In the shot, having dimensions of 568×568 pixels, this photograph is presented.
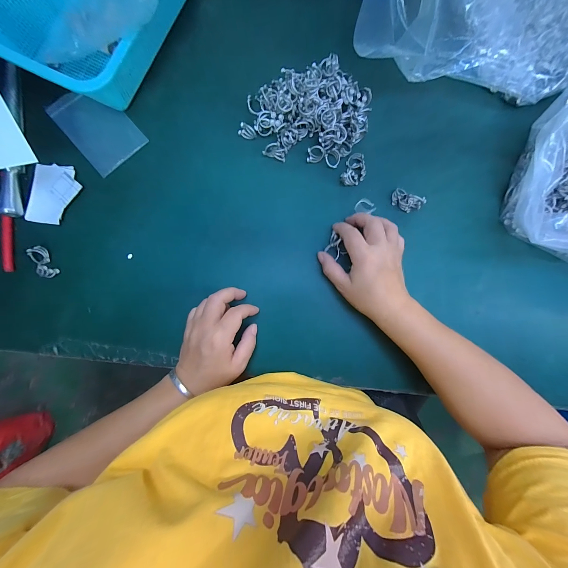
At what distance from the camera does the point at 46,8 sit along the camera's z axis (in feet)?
1.029

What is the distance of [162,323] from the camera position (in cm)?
33.4

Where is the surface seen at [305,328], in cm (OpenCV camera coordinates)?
(3.0, 5.9, 33.2)

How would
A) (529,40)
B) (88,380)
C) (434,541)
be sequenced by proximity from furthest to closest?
(88,380), (529,40), (434,541)

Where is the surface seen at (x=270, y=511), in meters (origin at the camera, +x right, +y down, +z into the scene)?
(-0.008, 0.134, 0.146)

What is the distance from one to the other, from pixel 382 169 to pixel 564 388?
39.1cm

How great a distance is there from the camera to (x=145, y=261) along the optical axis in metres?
0.337

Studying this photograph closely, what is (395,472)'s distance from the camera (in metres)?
0.183

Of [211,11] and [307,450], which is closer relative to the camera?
[307,450]

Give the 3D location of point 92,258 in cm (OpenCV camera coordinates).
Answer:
(-25.8, -3.4, 33.4)

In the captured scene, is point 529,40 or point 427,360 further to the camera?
point 529,40

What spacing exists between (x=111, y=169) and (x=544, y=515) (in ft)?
1.807

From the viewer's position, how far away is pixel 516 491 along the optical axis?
200 mm

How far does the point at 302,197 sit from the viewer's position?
0.343 meters

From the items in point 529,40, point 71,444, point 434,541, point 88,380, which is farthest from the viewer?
point 88,380

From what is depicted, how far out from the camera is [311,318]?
1.092 feet

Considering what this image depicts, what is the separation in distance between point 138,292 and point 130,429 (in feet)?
0.537

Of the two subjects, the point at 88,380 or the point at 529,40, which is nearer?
the point at 529,40

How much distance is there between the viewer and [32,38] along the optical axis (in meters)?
0.309

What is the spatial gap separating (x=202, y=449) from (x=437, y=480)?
172 mm

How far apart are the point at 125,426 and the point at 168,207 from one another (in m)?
0.266

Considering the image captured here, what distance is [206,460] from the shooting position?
16.6cm

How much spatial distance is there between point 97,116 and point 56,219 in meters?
0.148
